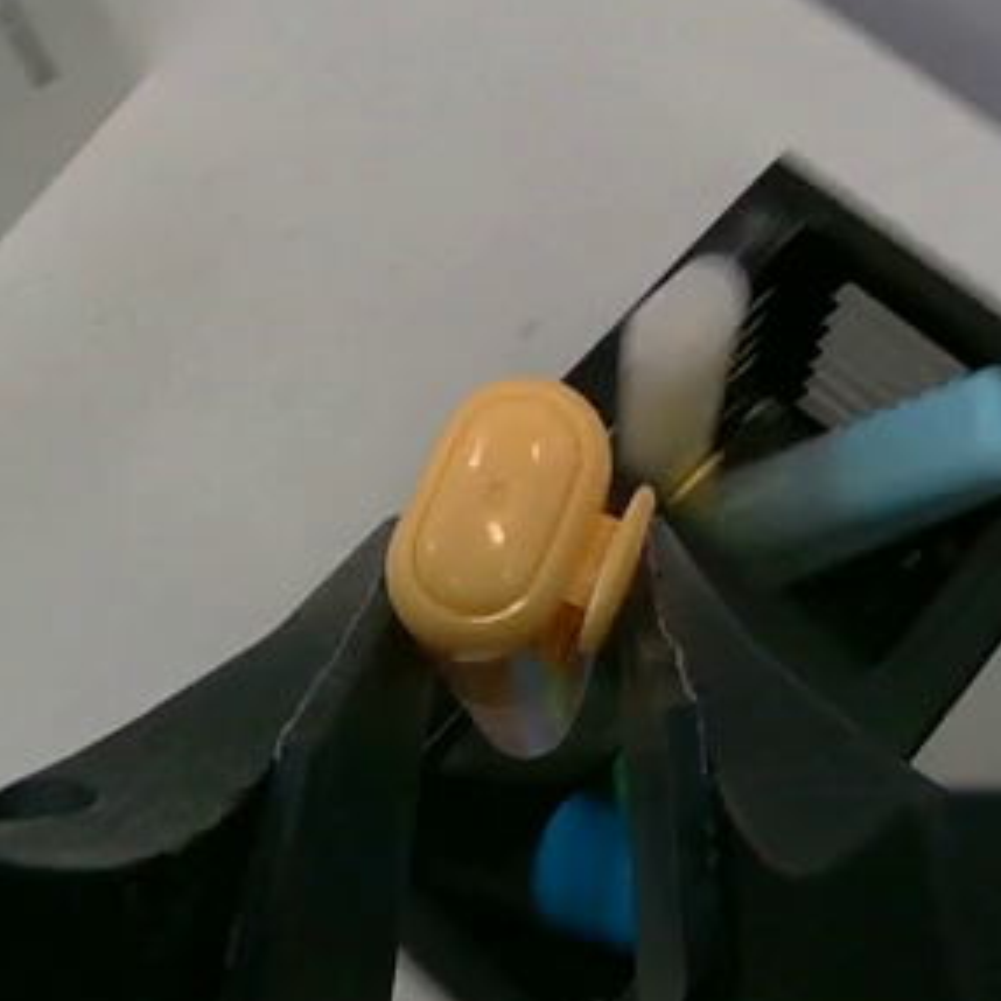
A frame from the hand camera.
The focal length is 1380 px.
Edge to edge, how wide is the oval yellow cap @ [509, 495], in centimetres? 1.6 cm
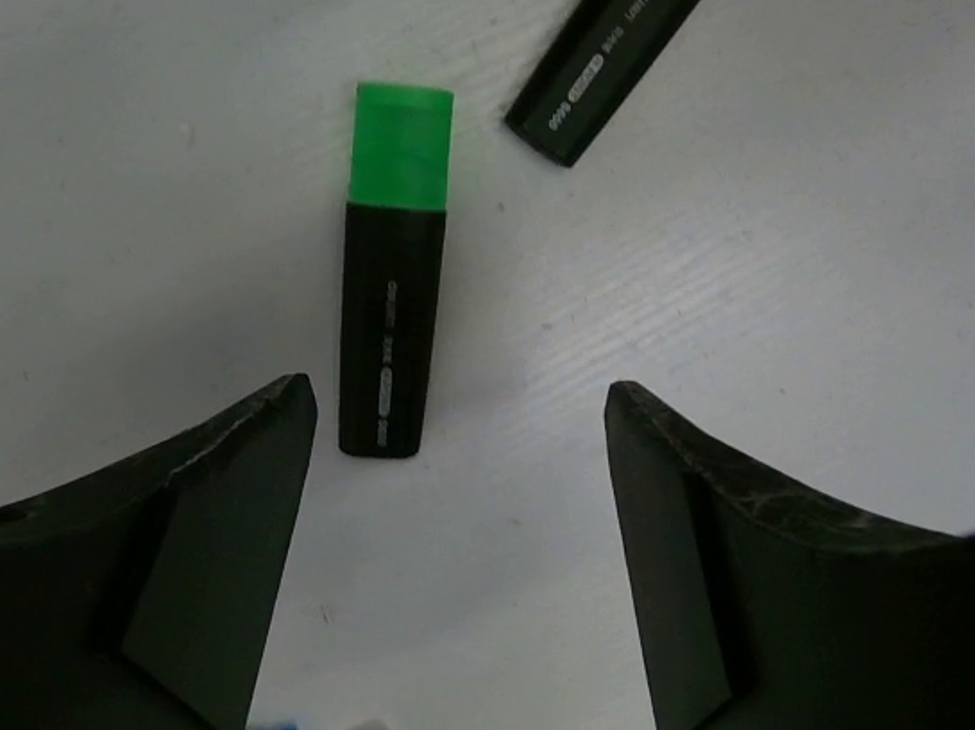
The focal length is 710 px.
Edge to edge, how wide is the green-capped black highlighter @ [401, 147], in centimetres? 2.6 cm
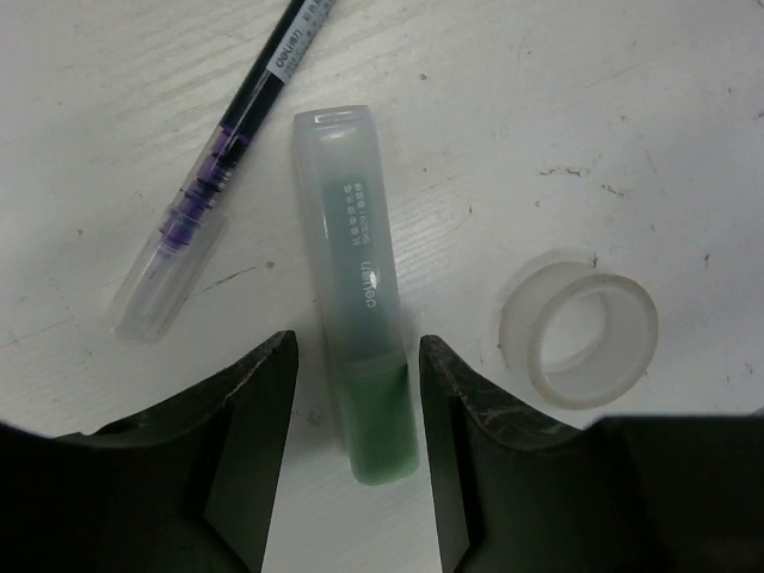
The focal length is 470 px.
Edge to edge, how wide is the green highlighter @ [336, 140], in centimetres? 2.4 cm
